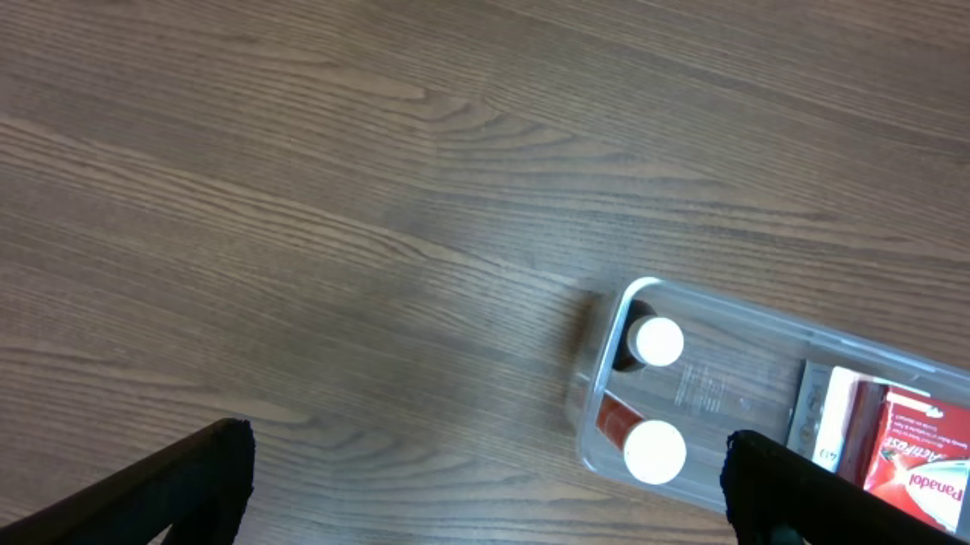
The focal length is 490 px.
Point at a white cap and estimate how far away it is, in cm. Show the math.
Position in the image: (655, 447)
Opposite edges: (654, 420), (654, 483)
Apparent span = 483 − 420 = 63 px
Real span ≈ 3.4 cm
Depth = focal length × real span / apparent span = 490 × 3.4 / 63 = 26.4 cm
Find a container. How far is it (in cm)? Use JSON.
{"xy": [743, 380], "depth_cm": 41.5}
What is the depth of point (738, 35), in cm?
43.0
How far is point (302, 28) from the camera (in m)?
0.407
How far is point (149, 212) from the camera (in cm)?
39.2
